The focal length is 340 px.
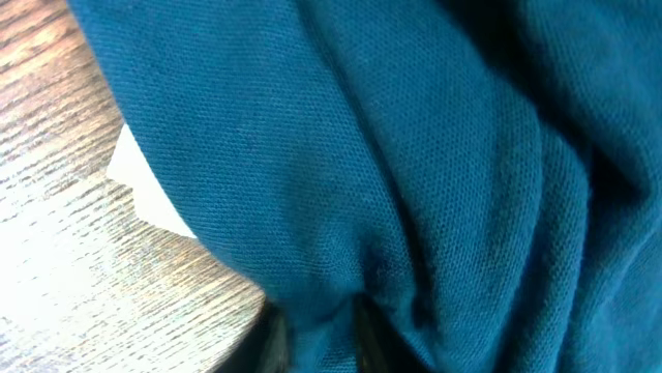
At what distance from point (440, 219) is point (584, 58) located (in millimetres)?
50

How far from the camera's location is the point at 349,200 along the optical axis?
0.084 metres

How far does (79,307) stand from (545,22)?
14.4 centimetres

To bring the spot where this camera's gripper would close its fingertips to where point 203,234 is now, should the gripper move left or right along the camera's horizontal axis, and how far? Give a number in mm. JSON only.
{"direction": "left", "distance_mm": 31}

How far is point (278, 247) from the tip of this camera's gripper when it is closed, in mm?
24

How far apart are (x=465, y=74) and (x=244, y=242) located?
0.068 metres

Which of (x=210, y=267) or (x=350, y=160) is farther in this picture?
(x=210, y=267)

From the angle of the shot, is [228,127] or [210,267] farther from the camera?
[210,267]

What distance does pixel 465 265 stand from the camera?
83 mm

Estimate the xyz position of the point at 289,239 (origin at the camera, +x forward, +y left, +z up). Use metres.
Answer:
(0.086, 0.010, -0.014)

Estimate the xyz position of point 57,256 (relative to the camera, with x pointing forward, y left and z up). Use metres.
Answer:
(0.093, 0.076, -0.020)

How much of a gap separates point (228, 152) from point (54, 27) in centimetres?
5.4

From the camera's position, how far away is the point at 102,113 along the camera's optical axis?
8.9 centimetres

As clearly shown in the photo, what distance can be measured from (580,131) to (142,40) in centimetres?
10.7

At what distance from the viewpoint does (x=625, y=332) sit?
0.103 meters

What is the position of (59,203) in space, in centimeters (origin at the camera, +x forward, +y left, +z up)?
(9.1, 7.3, -0.5)

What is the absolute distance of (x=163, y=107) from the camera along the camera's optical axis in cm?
7.9

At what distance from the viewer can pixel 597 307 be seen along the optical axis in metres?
0.092

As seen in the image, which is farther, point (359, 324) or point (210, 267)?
point (210, 267)

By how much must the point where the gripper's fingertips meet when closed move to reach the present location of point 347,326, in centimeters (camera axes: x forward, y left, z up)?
(-0.2, -0.5, -0.4)

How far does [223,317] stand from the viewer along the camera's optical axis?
0.107m

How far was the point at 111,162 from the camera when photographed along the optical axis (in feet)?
0.297

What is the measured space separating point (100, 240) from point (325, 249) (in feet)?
0.211

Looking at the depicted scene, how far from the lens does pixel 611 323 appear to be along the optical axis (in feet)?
0.327
